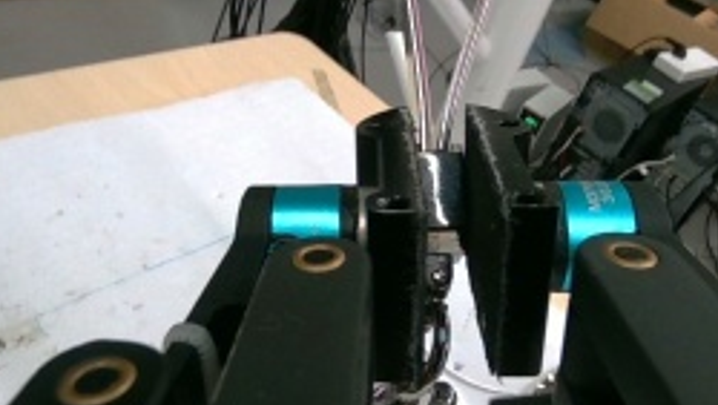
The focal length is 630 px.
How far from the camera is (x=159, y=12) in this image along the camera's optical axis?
1.807 metres

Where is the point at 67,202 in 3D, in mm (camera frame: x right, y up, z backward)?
(-168, 0, -368)

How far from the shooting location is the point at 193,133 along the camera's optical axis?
441 mm

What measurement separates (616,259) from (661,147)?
164.1 centimetres

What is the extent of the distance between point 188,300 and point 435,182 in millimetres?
251

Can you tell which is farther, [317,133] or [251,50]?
[251,50]

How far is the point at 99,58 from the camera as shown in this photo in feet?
5.126

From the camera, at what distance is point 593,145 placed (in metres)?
1.469

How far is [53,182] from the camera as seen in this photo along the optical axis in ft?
1.236

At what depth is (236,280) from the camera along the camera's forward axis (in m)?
0.084

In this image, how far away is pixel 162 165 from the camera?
41.0 centimetres

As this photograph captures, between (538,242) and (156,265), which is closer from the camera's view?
(538,242)

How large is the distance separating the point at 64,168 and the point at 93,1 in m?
1.585

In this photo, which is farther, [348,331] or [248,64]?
[248,64]

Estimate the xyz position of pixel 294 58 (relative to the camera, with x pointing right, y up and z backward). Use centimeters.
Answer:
(-5.9, 13.2, -57.7)

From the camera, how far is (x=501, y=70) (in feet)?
0.707

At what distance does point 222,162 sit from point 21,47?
4.483 ft

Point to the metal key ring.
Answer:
[437,191]
